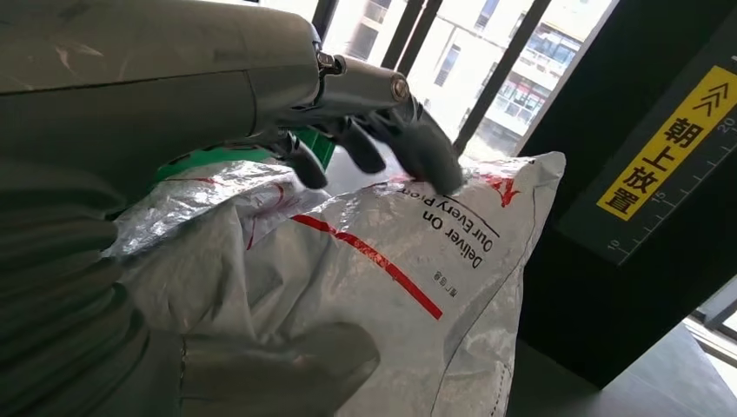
Camera-to-pixel <619, 140> range (inches)? -> Looks like 9.3 inches.
pixel <561, 320> vs pixel <659, 29>, which is further away -> Pixel <561, 320> is further.
What's the distance from my viewpoint to pixel <656, 93> (inches)? -> Maybe 8.7 inches.
Find which of pixel <708, 46> and pixel <602, 341> lies farther from the camera. -> Pixel <602, 341> lies farther out.
Give the 3D distance separating pixel <561, 320> and pixel <659, 29>. In inches, please. -> 8.2 inches or so.
From where this photo was taken, how far away is pixel <720, 220> (inches)? -> I'd estimate 9.0 inches.
Say how far pixel <619, 140> is from pixel <720, 220>. In inches, please. -> About 3.1 inches.
